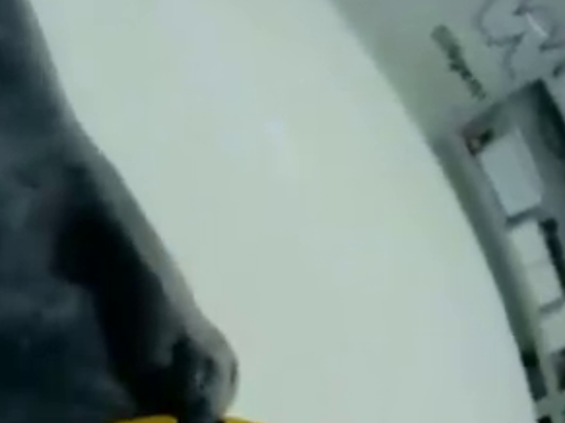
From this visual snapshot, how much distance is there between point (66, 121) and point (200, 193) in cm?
8.4

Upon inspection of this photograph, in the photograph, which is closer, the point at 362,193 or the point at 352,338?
the point at 352,338

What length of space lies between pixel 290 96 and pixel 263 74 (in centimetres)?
3.6

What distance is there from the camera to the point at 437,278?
0.486m

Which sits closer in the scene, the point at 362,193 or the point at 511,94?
the point at 362,193

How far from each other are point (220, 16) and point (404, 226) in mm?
301

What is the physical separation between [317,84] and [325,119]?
0.064 m

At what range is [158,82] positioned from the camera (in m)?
0.247

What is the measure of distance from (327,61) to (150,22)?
1.063 feet

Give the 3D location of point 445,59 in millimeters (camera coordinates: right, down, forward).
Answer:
(1038, -917, 2275)

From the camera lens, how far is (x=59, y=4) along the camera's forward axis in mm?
210

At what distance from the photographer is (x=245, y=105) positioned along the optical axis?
0.314 m

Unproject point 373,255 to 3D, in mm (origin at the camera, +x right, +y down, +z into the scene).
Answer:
(83, 38, 364)

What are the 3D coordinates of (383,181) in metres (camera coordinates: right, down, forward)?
(0.120, -0.035, 0.476)

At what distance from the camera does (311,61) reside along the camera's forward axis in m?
0.499

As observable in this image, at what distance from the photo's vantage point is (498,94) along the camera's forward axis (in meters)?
2.164

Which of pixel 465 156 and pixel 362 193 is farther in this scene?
pixel 465 156

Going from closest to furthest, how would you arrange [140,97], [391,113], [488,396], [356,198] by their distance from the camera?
[140,97]
[356,198]
[488,396]
[391,113]

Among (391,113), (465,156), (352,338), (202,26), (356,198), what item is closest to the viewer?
(352,338)

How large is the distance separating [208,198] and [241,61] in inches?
6.89

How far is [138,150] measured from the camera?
0.677 feet

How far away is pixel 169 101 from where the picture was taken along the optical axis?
0.809 feet

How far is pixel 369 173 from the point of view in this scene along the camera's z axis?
0.452m
